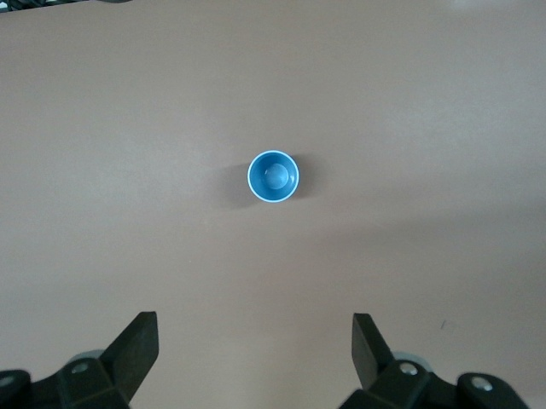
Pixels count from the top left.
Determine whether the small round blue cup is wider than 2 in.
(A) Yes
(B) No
(A)
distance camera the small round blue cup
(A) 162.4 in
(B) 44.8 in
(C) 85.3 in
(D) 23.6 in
(D)
